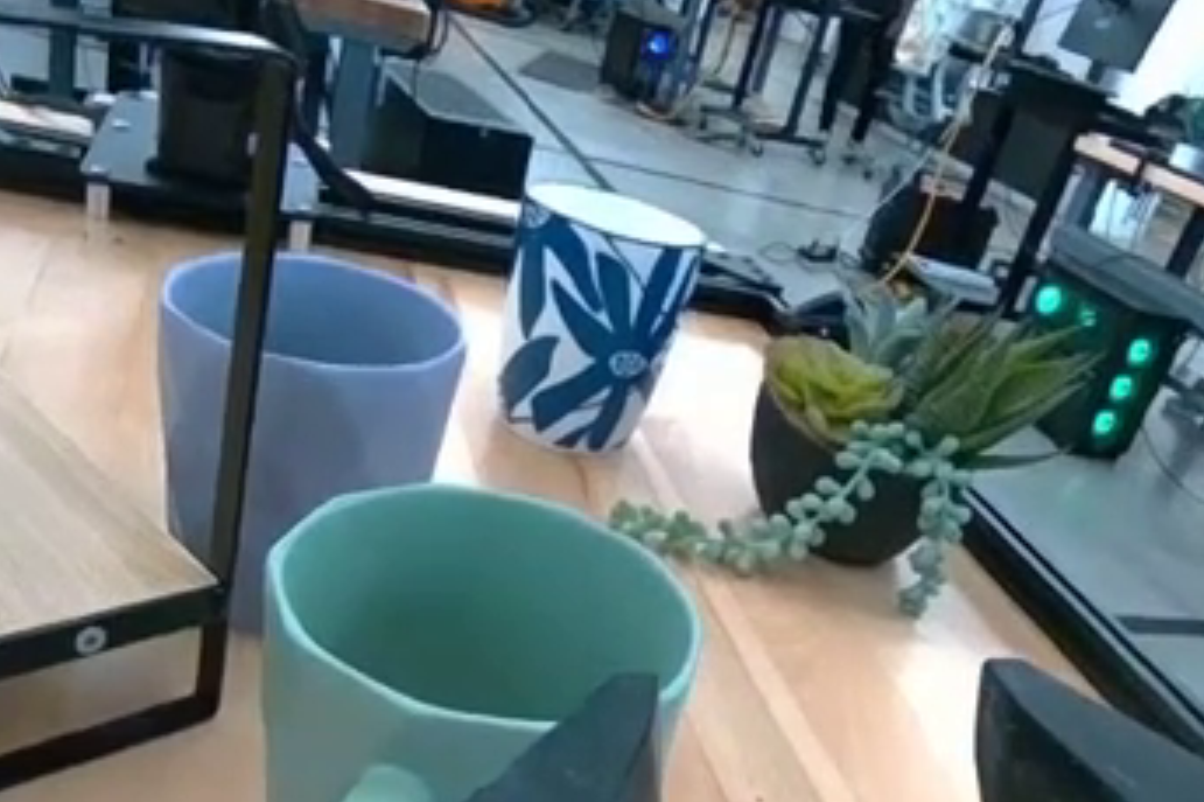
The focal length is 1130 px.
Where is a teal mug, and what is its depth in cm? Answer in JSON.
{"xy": [467, 604], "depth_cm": 26.7}
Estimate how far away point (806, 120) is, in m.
4.85
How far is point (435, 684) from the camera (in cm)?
27.0
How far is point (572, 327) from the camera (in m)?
0.49
